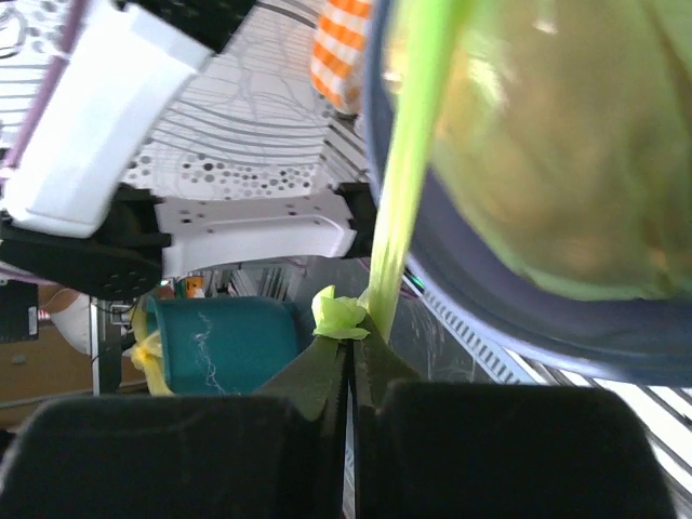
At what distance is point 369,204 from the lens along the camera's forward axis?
0.478 meters

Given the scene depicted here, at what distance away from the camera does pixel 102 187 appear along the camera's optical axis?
30.6 cm

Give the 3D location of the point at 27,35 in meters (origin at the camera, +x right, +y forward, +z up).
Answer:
(-0.390, 0.506, 0.281)

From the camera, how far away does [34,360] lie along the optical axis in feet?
9.757

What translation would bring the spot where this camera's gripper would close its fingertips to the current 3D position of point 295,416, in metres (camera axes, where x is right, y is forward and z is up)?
(-0.005, -0.108, 0.003)

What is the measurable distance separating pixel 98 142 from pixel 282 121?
0.500m

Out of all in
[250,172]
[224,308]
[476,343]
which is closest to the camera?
[476,343]

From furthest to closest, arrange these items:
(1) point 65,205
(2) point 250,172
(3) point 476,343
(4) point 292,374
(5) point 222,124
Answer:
(2) point 250,172 > (5) point 222,124 > (3) point 476,343 > (1) point 65,205 > (4) point 292,374

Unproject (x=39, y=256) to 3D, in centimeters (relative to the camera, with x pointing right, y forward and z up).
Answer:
(-23.5, 31.6, 0.7)

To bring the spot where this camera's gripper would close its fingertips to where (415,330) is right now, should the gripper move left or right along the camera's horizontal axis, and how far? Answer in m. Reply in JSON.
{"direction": "right", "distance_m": 0.097}

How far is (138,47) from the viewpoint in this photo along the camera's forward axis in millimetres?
244

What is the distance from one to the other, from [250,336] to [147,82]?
62.4 centimetres

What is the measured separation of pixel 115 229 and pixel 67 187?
6.1 cm

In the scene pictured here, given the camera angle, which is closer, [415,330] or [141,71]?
[141,71]

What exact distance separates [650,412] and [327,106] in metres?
0.659

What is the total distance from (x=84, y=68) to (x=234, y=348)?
615 mm

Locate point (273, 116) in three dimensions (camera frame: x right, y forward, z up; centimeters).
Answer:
(-13.0, 73.0, 26.0)

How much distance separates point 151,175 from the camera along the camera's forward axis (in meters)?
0.685

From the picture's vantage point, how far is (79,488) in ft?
0.099

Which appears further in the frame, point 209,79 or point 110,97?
point 209,79

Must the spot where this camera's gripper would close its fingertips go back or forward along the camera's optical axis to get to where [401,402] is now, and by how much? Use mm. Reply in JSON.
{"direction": "back", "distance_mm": 115}

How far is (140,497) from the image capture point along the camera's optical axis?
1.17 inches

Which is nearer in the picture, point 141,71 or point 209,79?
point 141,71

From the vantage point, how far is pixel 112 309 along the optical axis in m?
0.909

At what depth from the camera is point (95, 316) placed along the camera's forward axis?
0.867m

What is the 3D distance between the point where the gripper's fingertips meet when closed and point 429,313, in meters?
0.446

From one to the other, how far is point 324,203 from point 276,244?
70 mm
